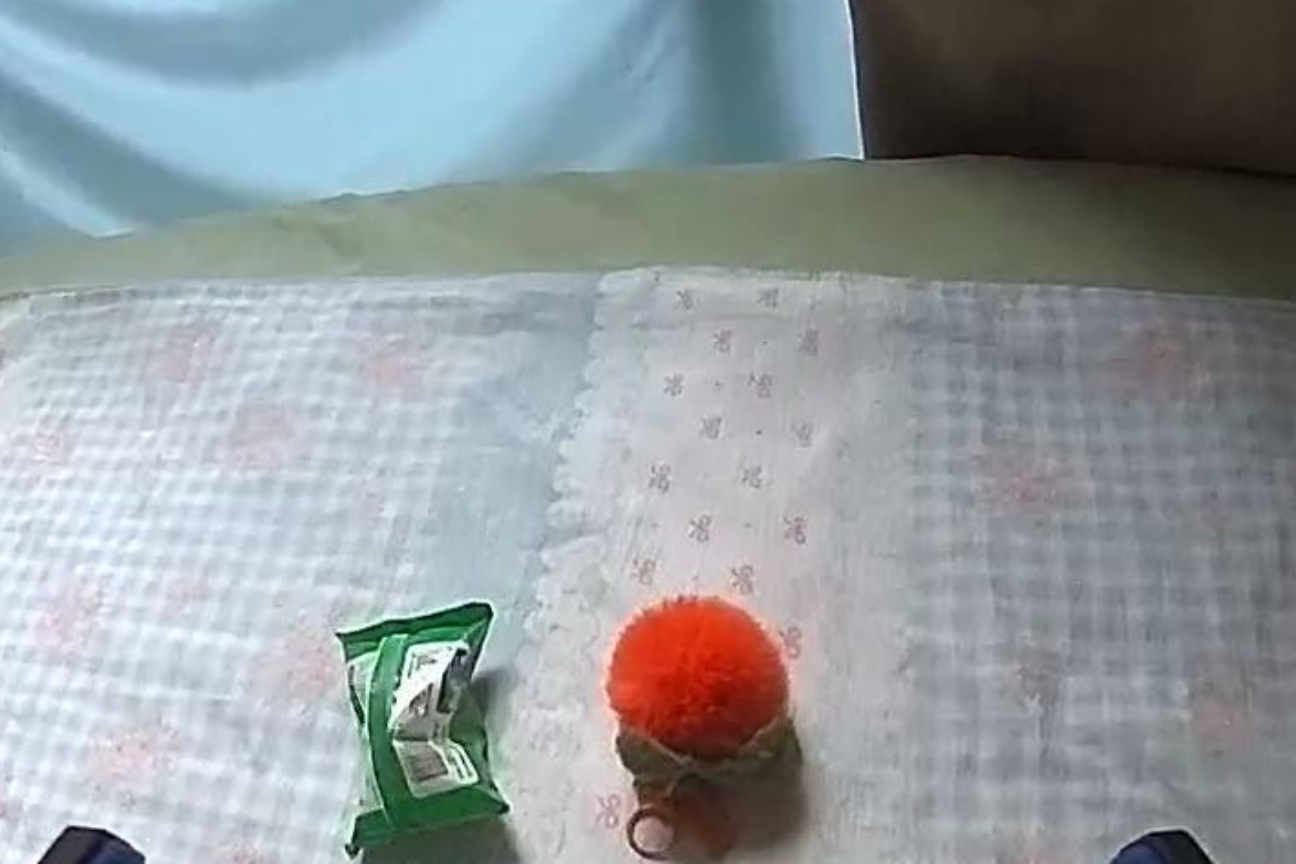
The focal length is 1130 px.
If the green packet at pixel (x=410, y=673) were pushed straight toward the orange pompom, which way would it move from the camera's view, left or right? right
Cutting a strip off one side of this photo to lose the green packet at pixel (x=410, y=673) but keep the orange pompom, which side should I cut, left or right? left
